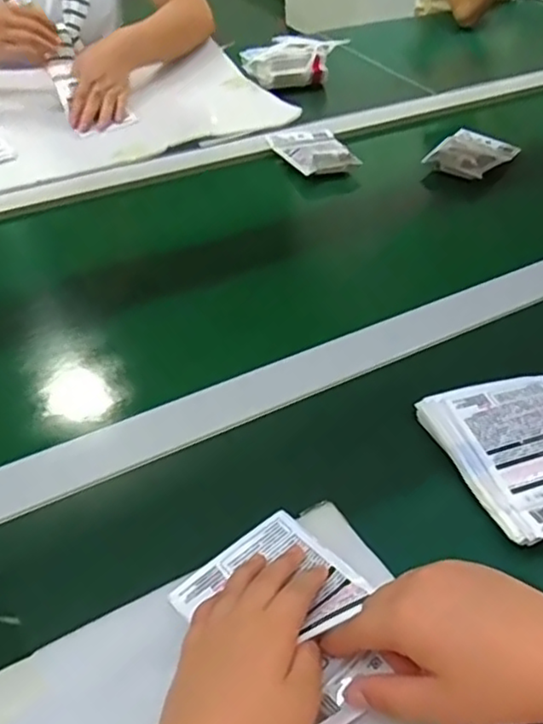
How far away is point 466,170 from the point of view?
0.85 metres

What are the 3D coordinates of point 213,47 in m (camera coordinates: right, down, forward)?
(-0.095, -0.533, 1.131)

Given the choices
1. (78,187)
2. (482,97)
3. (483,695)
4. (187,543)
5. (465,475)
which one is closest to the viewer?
(483,695)

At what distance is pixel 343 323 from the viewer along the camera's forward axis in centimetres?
124.1

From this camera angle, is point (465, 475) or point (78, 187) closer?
point (465, 475)

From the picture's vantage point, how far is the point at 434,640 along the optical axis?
318mm

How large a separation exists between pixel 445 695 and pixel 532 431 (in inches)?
9.61

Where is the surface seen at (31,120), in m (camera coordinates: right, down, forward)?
(-0.331, -0.336, 0.953)

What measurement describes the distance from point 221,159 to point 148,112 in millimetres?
174

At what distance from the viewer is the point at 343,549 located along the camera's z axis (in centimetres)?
44.1

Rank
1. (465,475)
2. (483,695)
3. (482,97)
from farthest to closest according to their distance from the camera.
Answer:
(482,97) > (465,475) > (483,695)

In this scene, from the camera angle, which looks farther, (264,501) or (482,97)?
(482,97)

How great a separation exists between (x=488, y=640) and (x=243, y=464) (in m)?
0.28

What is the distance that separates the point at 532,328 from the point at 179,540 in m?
0.46

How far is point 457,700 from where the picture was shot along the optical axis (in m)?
0.31

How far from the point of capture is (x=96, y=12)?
115.2cm

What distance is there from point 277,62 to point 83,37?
0.35 metres

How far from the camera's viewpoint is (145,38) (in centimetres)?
104.4

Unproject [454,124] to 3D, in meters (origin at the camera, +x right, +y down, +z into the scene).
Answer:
(0.390, -0.504, 1.364)

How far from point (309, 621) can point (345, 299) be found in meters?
0.90

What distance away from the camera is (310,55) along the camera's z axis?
1.09 meters

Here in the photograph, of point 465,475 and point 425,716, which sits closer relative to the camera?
point 425,716

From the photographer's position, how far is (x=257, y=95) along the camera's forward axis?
40.45 inches
